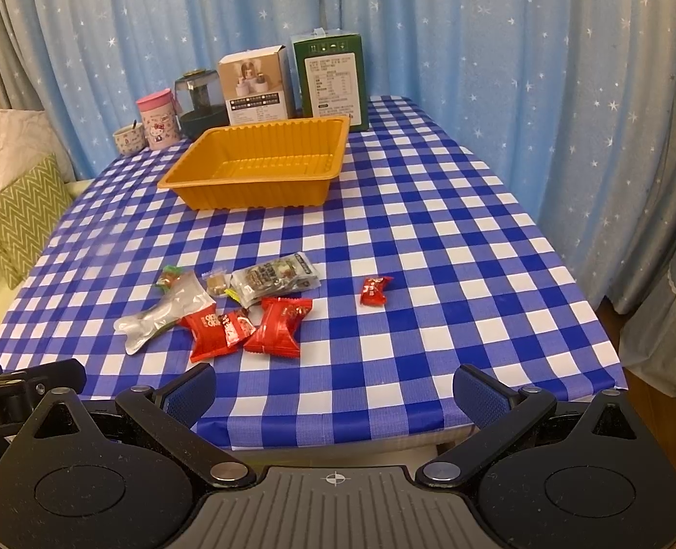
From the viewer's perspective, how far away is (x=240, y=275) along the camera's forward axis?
0.37m

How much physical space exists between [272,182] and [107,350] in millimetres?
292

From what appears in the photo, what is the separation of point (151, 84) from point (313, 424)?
1.22 meters

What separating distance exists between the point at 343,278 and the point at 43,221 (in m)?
1.31

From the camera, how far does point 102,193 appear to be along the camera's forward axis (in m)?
0.65

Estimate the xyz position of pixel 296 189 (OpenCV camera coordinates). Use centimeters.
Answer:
(-5.6, -11.4, 47.5)

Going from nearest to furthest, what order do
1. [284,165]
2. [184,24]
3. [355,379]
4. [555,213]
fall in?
[355,379], [284,165], [184,24], [555,213]

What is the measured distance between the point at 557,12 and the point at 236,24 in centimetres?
90.7

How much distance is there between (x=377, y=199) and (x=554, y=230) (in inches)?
36.86

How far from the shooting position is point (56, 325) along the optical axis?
37.7 centimetres

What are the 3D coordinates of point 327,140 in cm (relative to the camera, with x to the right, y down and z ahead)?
(-1.8, -23.3, 60.1)

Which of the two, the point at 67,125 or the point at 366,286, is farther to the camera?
the point at 67,125

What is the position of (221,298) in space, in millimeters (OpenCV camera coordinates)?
(-129, 27, 388)

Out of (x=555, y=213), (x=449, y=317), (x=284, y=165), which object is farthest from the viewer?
(x=555, y=213)

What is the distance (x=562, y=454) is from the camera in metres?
0.05

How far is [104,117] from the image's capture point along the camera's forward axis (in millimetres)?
1125

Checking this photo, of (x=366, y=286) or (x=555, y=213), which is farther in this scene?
(x=555, y=213)

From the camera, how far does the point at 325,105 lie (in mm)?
653

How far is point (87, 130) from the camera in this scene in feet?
3.75

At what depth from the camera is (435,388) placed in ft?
0.92

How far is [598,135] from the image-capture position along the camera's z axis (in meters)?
0.80

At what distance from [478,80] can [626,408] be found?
3.330ft

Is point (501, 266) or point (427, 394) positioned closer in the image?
point (427, 394)
